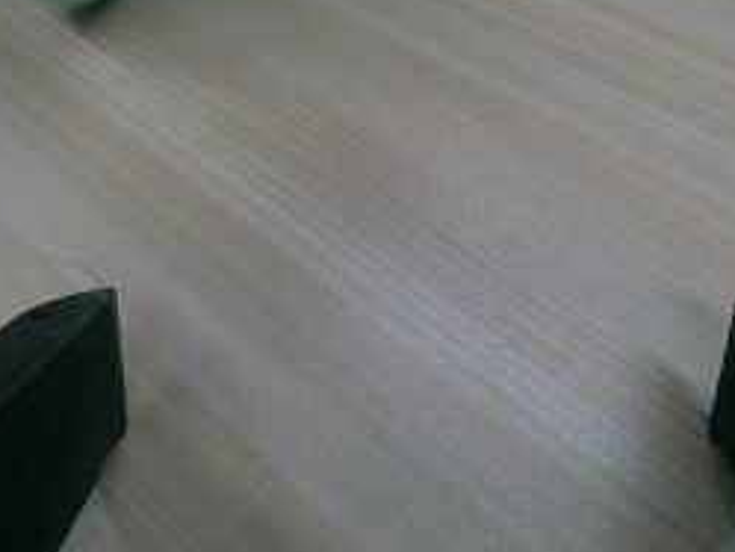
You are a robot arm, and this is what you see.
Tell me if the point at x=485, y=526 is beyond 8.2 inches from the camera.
No.

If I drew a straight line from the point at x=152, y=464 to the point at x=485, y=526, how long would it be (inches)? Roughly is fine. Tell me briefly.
Roughly 2 inches.

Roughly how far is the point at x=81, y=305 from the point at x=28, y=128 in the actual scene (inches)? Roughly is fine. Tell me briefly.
Around 3 inches.

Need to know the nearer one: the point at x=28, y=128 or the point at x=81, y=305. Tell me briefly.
The point at x=81, y=305 is nearer.

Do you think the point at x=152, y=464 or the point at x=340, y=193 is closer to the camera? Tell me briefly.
The point at x=152, y=464, it seems.

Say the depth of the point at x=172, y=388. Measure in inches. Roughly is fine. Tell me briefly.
Looks like 4 inches.

